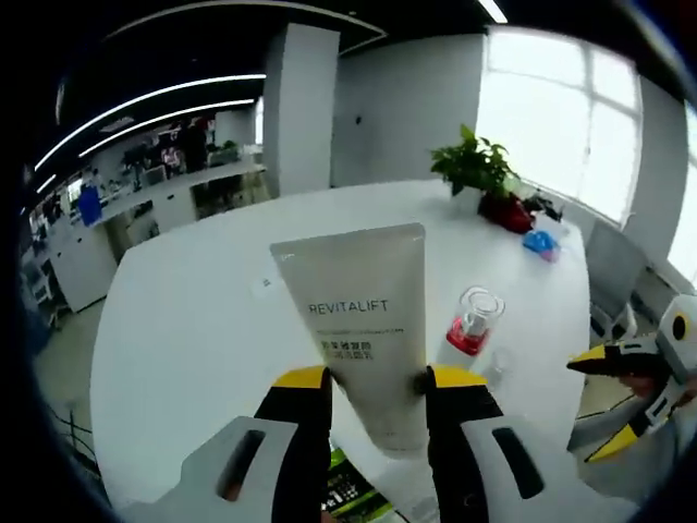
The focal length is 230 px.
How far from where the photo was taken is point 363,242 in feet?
0.258

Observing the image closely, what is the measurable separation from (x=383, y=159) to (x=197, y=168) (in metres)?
2.897

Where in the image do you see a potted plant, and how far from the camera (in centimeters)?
[477, 169], 74.9 centimeters

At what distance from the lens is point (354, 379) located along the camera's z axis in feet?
0.328

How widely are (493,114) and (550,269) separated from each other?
1905 mm

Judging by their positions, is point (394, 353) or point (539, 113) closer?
point (394, 353)

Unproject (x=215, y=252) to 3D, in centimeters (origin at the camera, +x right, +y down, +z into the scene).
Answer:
(-42.8, -4.5, 52.8)

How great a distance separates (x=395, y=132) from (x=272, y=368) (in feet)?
9.323

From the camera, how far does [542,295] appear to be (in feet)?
1.516

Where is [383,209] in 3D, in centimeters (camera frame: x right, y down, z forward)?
(5.0, -22.8, 87.2)

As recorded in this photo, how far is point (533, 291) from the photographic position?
1.558 ft

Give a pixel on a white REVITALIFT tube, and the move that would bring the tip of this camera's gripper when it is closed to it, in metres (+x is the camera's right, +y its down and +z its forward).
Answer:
(359, 316), offset (-0.002, -0.032, -0.036)

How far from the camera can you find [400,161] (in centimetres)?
259.5

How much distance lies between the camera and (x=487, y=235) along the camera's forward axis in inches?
29.25

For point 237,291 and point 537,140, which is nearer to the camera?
point 237,291

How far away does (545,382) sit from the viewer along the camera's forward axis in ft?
0.857

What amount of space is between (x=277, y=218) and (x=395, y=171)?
2306 millimetres

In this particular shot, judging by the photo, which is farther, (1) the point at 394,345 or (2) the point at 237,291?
(2) the point at 237,291

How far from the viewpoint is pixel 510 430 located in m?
0.047
